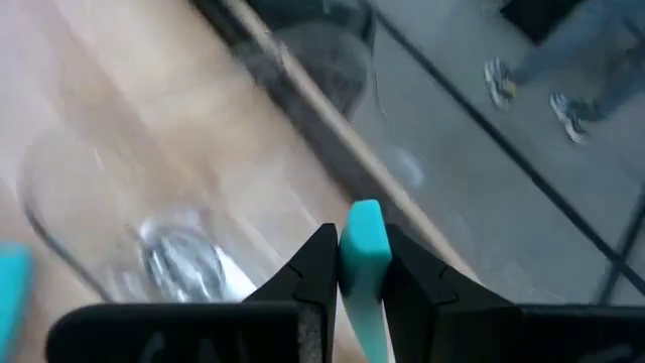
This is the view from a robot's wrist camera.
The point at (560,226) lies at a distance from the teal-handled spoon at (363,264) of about 1.733 meters.
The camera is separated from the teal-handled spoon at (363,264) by 0.082 meters.
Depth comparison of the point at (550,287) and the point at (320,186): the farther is the point at (550,287).
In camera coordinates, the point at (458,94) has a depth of 1.596 meters.
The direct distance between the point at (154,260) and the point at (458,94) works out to 1.654 meters.
